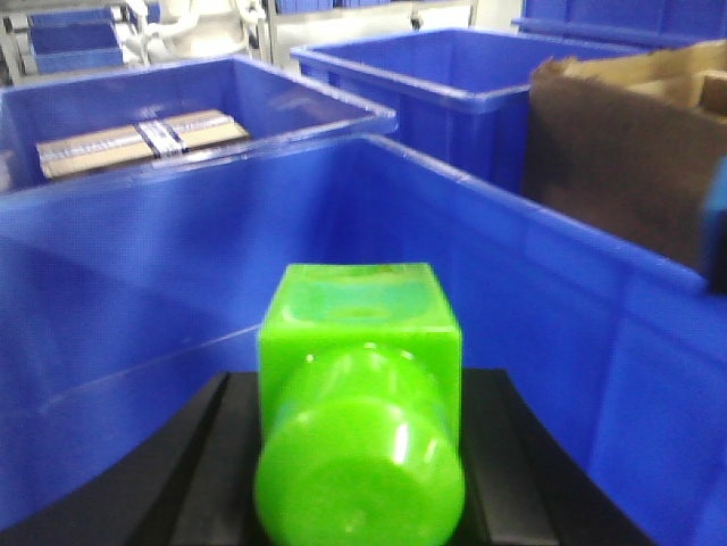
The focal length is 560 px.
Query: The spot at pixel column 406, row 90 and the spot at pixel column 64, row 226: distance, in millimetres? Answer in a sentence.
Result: The Euclidean distance from the spot at pixel column 406, row 90 to the spot at pixel column 64, row 226 measures 406 millimetres.
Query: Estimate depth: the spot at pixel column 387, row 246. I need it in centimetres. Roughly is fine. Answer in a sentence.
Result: The camera sees the spot at pixel column 387, row 246 at a depth of 48 centimetres.
